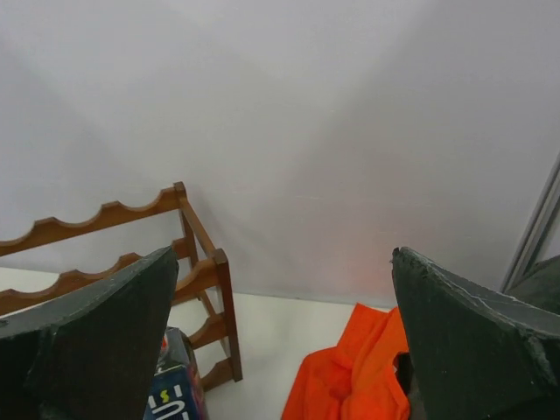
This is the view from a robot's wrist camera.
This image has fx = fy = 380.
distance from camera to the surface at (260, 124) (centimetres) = 60.8
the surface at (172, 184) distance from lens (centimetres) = 69.6
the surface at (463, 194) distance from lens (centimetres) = 61.9
